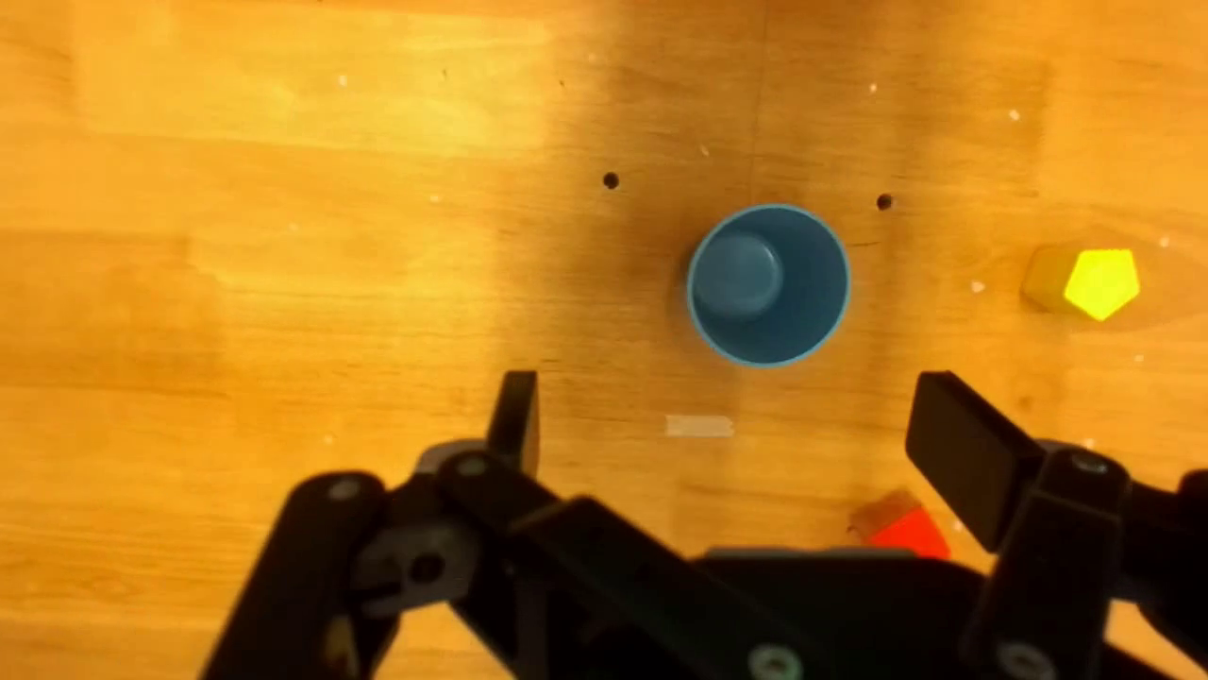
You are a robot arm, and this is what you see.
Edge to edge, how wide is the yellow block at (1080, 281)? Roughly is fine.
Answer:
3 centimetres
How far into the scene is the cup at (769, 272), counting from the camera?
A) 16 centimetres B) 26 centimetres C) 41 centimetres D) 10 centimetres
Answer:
C
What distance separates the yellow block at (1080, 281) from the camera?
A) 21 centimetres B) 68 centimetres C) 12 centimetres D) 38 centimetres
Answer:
D
